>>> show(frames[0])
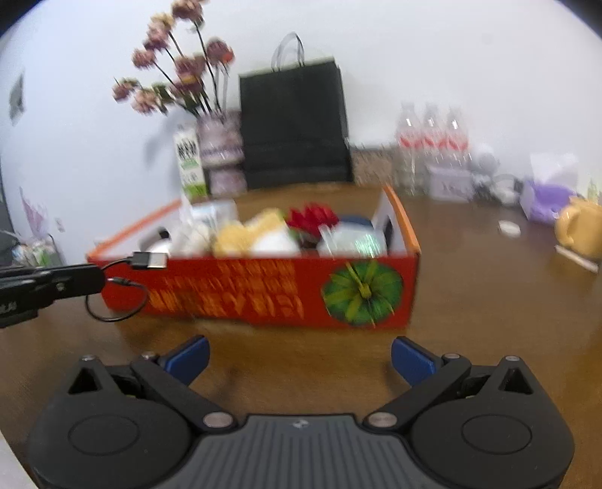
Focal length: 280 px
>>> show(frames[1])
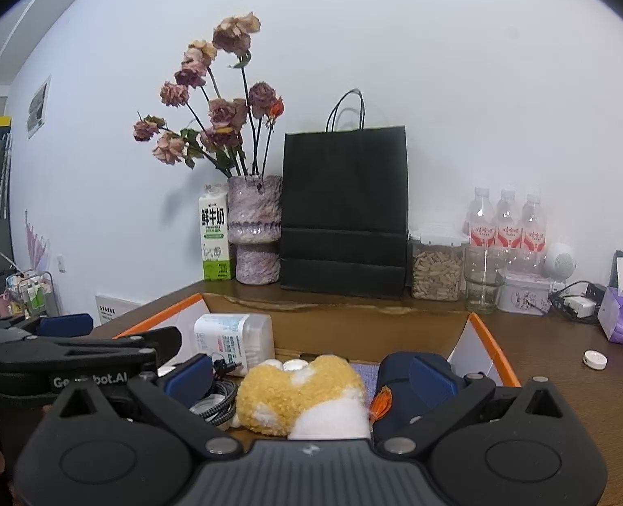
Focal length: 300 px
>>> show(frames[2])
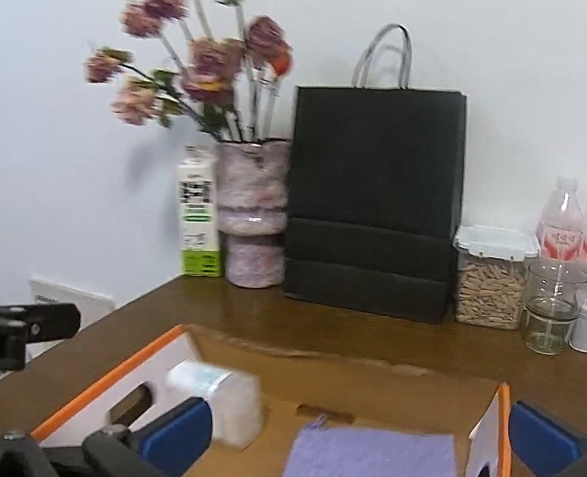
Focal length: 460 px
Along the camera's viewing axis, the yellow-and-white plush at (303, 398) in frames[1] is 0.19m out.
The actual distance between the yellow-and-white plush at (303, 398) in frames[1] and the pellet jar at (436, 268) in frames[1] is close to 0.43m.
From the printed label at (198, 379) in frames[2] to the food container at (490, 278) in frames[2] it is 0.42m.
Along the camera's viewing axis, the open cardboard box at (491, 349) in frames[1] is 0.21m out.
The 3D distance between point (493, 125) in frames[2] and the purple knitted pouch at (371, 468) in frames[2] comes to 0.53m.
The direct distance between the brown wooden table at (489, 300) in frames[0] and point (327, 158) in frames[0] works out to 0.49m.
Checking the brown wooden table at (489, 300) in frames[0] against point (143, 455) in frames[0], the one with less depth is point (143, 455) in frames[0].
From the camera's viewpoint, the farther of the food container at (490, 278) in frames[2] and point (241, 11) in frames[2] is point (241, 11) in frames[2].
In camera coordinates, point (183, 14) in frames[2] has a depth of 0.59m.
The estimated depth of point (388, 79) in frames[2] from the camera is 0.70m.
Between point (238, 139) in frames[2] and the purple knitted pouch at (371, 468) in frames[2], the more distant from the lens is point (238, 139) in frames[2].
